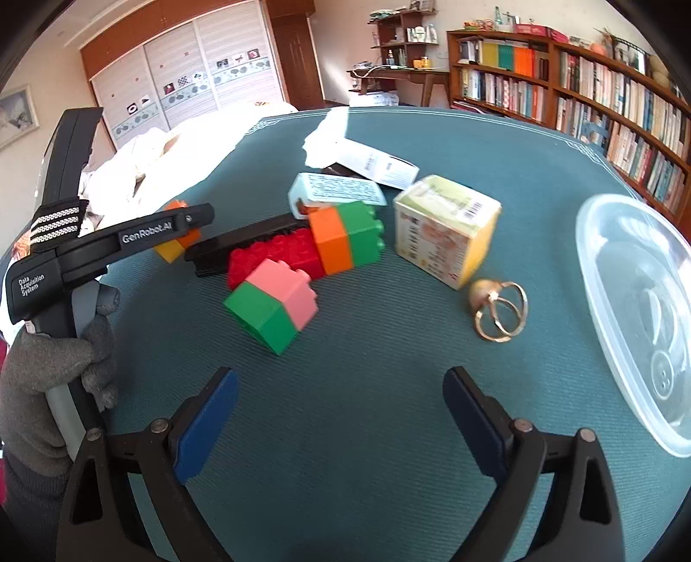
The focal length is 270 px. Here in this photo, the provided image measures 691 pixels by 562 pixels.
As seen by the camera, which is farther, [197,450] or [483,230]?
[483,230]

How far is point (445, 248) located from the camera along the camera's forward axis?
0.129m

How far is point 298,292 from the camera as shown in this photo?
0.130 meters

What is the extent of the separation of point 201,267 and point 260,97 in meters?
3.333

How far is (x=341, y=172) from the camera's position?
0.209 meters

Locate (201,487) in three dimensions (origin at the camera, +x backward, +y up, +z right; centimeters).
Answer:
(-9.4, -9.5, -6.9)

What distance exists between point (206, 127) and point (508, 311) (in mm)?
1117

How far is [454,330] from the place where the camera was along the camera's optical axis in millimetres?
125

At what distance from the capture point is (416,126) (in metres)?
0.317

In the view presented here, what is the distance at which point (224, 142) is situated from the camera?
45.4 centimetres

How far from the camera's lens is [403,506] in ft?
0.268

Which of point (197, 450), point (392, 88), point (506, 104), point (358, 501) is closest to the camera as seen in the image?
point (197, 450)

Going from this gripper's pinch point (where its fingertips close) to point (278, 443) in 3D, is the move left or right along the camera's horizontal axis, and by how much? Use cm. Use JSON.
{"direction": "left", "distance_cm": 3.0}

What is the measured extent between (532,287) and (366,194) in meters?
0.127

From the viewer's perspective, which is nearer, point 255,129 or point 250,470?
point 250,470

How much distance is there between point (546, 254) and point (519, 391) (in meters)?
0.101

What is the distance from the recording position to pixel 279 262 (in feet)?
0.458

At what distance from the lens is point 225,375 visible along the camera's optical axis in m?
0.094

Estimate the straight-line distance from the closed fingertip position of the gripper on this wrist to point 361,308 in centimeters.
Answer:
3.5

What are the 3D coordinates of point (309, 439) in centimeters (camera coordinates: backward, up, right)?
(-10.7, -6.4, -1.4)

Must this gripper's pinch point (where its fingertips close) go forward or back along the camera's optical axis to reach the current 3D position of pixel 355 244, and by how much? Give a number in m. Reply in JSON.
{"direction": "forward", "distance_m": 0.022}

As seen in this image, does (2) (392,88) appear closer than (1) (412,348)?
No

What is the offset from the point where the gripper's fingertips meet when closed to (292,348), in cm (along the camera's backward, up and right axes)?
(-0.8, 0.9, -2.6)

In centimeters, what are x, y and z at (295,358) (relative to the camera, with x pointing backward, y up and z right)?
(-13.3, -3.2, -2.3)

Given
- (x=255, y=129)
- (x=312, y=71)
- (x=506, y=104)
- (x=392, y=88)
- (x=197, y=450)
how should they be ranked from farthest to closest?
1. (x=312, y=71)
2. (x=392, y=88)
3. (x=506, y=104)
4. (x=255, y=129)
5. (x=197, y=450)

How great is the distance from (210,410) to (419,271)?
130mm

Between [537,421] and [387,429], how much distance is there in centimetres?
7.2
